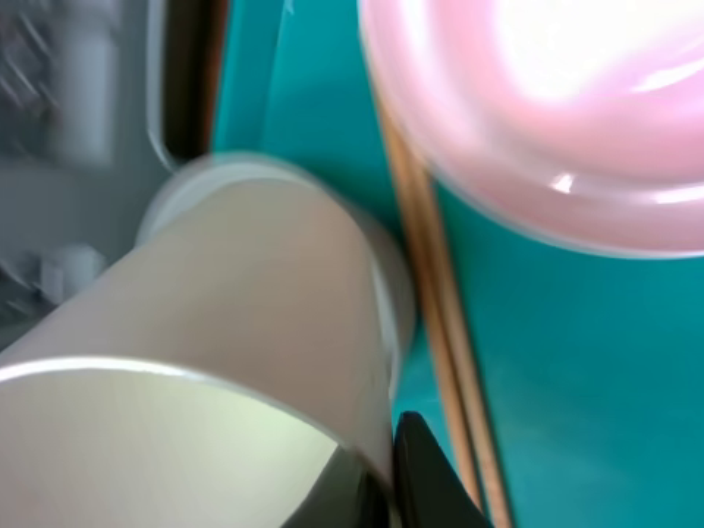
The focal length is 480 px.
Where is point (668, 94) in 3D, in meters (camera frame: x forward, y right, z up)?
(0.142, 0.100, 0.054)

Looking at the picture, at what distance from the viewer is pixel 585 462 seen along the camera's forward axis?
0.590 ft

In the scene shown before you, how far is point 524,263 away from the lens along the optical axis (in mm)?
177

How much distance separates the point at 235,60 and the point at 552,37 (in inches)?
5.07

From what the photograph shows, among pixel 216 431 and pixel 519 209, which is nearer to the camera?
pixel 216 431

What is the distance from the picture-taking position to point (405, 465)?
0.070m

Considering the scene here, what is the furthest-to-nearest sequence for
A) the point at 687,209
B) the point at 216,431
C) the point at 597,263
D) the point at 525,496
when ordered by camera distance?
the point at 525,496 → the point at 597,263 → the point at 687,209 → the point at 216,431

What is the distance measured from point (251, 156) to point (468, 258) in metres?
0.108

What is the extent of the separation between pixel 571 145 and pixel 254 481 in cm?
13.8

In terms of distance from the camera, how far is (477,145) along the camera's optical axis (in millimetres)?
162

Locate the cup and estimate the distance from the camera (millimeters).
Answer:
[187,365], 62 millimeters

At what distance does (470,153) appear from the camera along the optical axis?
16.2cm

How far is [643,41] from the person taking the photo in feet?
0.470

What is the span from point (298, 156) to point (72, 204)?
0.296ft

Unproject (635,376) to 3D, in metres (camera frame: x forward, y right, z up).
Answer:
(0.166, 0.104, -0.041)

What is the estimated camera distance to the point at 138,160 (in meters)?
0.207

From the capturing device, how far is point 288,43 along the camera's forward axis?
0.206 meters

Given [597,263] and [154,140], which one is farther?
[154,140]
